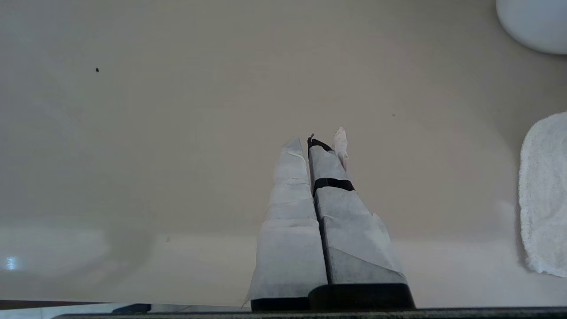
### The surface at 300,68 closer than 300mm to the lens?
yes

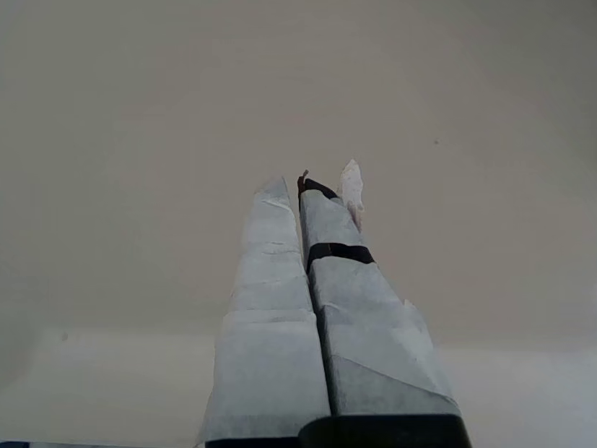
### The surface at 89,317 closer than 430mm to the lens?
yes

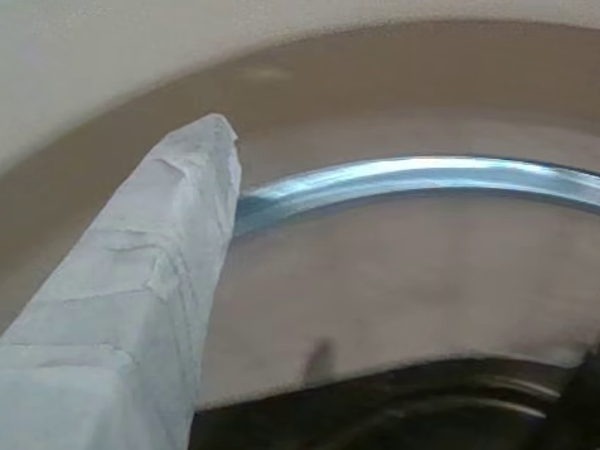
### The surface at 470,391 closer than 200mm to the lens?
yes

